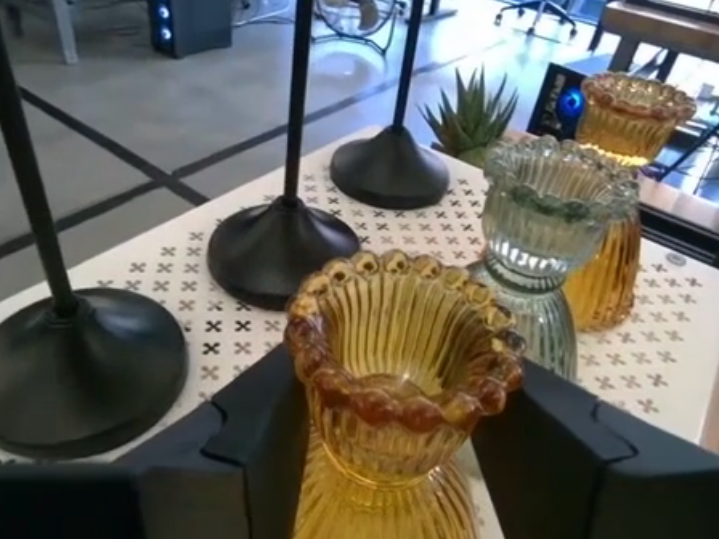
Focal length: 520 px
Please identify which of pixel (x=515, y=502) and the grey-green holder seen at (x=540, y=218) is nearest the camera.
pixel (x=515, y=502)
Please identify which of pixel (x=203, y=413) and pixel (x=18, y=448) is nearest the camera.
pixel (x=203, y=413)
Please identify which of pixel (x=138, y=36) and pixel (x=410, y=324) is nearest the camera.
pixel (x=410, y=324)
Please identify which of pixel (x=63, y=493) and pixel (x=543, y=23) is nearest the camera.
pixel (x=63, y=493)
